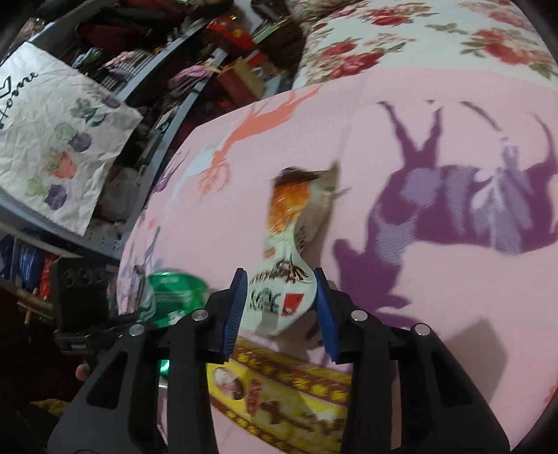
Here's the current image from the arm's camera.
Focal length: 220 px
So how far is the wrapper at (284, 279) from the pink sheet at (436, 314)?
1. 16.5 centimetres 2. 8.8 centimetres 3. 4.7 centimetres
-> 2
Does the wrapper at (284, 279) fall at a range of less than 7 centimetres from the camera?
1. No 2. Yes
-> 1
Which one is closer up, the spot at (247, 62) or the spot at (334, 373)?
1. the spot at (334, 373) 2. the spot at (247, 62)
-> 1
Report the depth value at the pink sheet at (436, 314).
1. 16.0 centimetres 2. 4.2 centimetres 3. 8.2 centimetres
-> 3
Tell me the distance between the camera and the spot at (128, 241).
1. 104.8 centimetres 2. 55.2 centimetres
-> 2
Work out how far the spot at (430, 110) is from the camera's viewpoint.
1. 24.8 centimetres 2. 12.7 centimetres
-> 2
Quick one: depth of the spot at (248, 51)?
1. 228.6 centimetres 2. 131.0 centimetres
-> 2
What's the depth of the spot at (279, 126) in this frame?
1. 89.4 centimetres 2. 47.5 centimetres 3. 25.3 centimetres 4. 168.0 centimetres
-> 3
